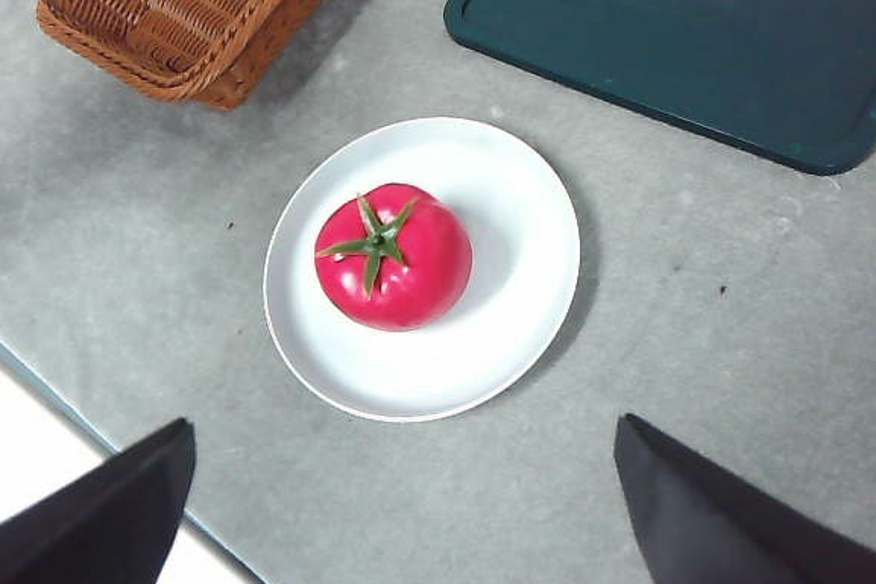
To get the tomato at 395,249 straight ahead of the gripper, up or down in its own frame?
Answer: down
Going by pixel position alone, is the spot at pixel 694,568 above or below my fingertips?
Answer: Below.
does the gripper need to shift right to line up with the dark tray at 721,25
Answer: Yes.
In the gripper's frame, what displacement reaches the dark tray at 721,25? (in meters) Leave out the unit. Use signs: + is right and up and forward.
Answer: [0.184, 0.062, 0.322]
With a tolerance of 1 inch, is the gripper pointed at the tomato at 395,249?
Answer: No.
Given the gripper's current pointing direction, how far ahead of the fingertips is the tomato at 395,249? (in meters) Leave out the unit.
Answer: 0.221
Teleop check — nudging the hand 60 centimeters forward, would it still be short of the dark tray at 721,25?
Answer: No.
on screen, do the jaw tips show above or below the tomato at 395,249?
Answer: Below.
